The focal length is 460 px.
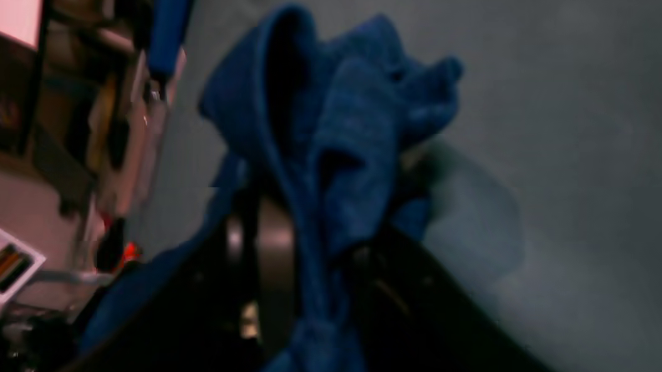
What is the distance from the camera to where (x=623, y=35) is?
0.384 ft

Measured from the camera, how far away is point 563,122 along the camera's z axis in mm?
125

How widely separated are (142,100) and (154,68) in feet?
0.253

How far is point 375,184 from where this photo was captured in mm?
98

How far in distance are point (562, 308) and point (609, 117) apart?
0.048 meters

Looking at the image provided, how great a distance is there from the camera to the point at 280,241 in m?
0.091

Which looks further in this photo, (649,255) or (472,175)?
(472,175)

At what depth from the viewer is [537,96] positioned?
0.434ft

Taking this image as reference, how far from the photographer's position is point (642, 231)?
0.104 metres

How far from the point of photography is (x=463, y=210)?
0.477 feet

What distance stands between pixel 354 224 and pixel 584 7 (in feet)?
0.291

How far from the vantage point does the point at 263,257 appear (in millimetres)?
90

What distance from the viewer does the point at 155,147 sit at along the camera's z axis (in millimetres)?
554

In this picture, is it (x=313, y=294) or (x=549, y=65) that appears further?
(x=549, y=65)

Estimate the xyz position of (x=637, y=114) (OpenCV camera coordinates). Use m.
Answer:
(0.071, -0.016, 0.111)

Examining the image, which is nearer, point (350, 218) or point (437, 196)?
point (350, 218)

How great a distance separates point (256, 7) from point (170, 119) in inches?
8.84

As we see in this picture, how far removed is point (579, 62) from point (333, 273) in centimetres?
8.7

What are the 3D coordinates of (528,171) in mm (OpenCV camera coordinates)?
(54, -4, 130)

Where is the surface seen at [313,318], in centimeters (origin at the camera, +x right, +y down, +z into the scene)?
(-0.4, 2.7, 9.1)

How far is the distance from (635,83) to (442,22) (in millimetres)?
74
